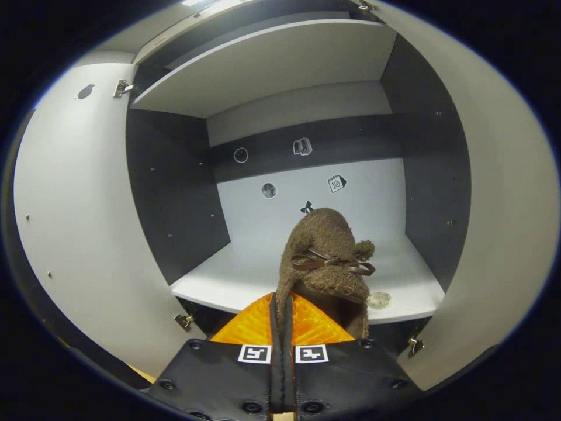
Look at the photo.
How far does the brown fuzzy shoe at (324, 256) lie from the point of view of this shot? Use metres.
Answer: roughly 0.143 m
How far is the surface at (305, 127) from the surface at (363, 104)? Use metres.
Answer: roughly 0.154 m
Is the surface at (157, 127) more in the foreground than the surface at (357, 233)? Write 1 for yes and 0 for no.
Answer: 1
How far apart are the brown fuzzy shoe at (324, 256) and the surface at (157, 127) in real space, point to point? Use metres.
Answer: roughly 0.426 m
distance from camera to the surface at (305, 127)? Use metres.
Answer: roughly 0.396 m
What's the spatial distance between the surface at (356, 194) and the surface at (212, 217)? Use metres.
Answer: roughly 0.375 m
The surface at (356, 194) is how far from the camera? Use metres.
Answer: roughly 0.410 m
